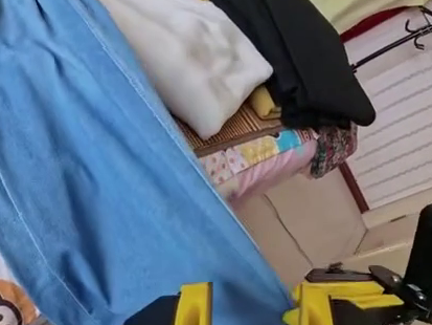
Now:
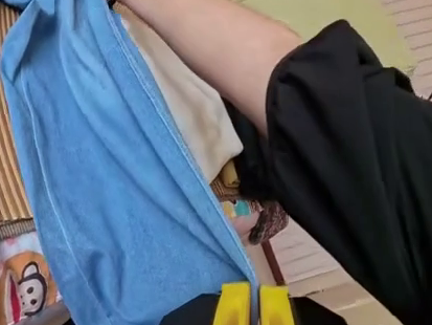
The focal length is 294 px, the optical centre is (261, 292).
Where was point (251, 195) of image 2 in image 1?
[298, 123]
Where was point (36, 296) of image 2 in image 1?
[8, 321]
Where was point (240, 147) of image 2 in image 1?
[268, 69]
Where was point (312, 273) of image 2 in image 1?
[395, 199]
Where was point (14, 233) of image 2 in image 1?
out of view
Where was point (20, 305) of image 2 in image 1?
out of view
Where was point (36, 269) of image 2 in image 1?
out of view
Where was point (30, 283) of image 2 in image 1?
out of view
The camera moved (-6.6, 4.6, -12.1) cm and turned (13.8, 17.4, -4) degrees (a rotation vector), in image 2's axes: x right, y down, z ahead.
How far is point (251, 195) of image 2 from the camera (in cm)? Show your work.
In image 1: (298, 123)
Lens distortion: too large to triangulate
Depth by eye ~ 76.9 cm
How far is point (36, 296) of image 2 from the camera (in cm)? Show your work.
In image 1: (8, 321)
Lens distortion: too large to triangulate
Depth by eye ~ 24.5 cm
